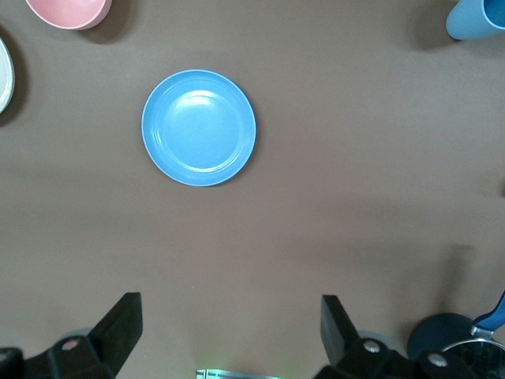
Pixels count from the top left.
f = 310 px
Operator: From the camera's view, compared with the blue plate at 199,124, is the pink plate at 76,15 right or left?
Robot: left
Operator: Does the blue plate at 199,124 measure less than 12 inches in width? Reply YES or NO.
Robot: YES
